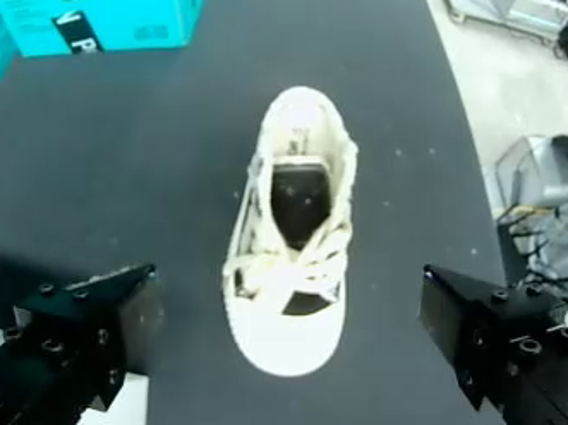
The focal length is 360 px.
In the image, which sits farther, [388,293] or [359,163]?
[359,163]

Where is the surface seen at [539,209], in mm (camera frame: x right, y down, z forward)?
(775, 27, 912)

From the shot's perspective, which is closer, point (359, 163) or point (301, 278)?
point (301, 278)

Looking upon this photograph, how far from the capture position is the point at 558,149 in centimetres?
91.0

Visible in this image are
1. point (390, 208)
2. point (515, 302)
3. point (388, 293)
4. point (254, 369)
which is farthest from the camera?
point (390, 208)

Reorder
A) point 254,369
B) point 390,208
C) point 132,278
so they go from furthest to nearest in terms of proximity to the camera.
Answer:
point 390,208, point 254,369, point 132,278

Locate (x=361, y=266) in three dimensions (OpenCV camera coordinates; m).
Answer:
(0.071, 0.052, 0.333)

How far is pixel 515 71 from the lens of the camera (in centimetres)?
147.9

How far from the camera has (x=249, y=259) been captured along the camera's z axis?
25.8cm

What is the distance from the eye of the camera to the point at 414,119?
1.321 ft

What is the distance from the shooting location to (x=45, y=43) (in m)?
0.40

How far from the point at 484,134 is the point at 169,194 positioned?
4.473 ft

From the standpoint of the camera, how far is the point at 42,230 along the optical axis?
1.076 ft

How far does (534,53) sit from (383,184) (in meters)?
1.96

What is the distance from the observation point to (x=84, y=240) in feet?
1.08

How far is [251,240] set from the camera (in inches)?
10.56

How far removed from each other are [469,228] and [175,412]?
13.25 inches

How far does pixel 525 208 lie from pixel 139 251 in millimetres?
1078

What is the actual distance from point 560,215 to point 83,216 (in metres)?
1.10

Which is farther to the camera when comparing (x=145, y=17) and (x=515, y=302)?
(x=145, y=17)

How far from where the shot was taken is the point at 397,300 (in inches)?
12.67

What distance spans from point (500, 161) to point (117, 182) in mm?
1175

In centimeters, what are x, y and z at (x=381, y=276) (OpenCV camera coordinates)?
(9.1, 6.2, 33.0)
